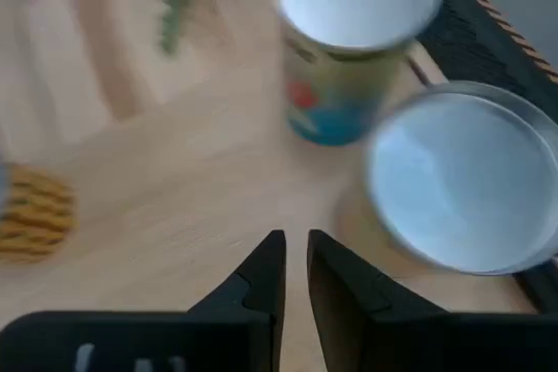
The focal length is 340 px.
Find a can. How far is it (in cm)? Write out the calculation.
Position in the image: (473, 172)
Endpoints: (415, 97), (534, 265)
Apparent size = √((534 - 415)² + (265 - 97)²) = 206 px
Real size ≈ 6.6 cm
Depth = focal length × real size / apparent size = 340 × 6.6 / 206 = 10.9 cm
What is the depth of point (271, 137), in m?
0.228
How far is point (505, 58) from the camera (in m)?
0.601
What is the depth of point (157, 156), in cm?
23.1
